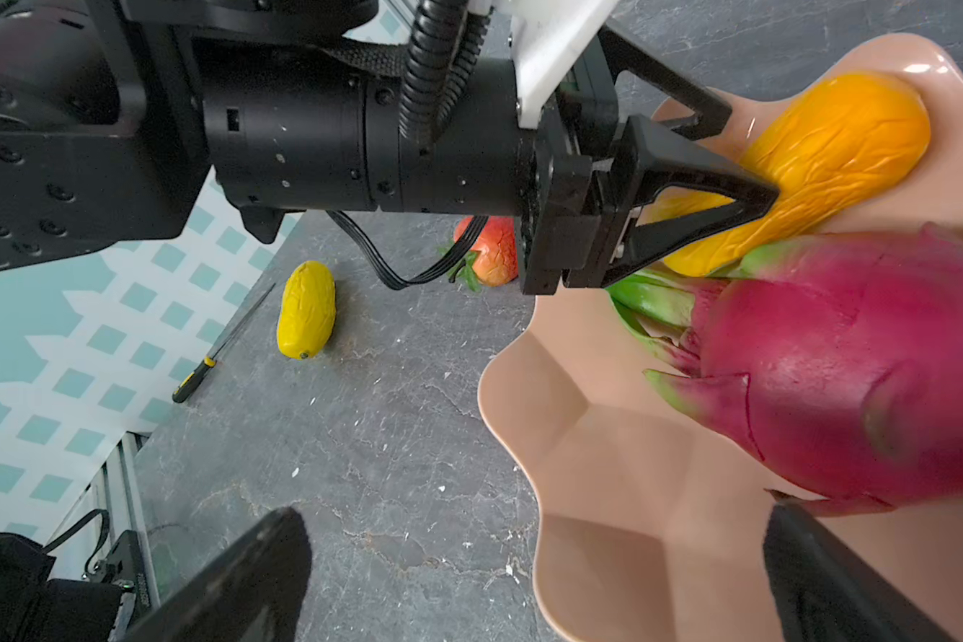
- Seen from the wrist camera, is moving the strawberry @ (x=488, y=267) toward the dragon fruit @ (x=897, y=363) a move to the right or to the left?
- right
- On the image's horizontal axis, does the yellow oblong fruit @ (x=311, y=291) fall left or right of the dragon fruit @ (x=897, y=363)?
- left
- Is a finger opening of 10 centimetres wide enough for the yellow oblong fruit @ (x=311, y=291)? Yes or no?
- yes
- depth check: moving the dragon fruit @ (x=897, y=363) to the strawberry @ (x=488, y=267), does it go closer to the camera or farther from it?
- farther
